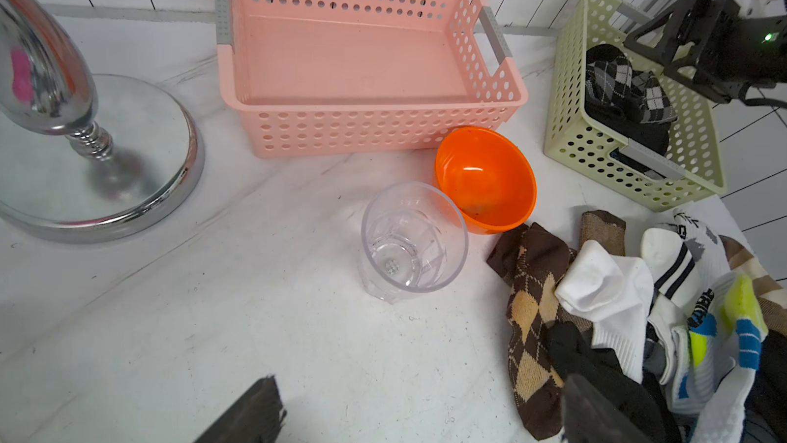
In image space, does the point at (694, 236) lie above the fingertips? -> Yes
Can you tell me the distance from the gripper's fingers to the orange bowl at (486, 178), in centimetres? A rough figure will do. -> Approximately 30 centimetres
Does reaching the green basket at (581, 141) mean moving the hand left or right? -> Right
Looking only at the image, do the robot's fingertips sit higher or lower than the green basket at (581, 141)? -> Lower
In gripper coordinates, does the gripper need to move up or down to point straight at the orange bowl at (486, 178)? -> Down
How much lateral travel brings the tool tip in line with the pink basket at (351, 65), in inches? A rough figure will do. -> Left 3 inches
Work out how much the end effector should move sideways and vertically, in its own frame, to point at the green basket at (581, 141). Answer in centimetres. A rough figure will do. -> Right 21 centimetres, down 3 centimetres
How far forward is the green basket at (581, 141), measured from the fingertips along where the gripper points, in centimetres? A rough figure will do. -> Approximately 33 centimetres
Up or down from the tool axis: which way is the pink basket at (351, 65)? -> Up
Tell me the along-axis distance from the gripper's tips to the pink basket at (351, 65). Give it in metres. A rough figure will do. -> Approximately 0.37 metres
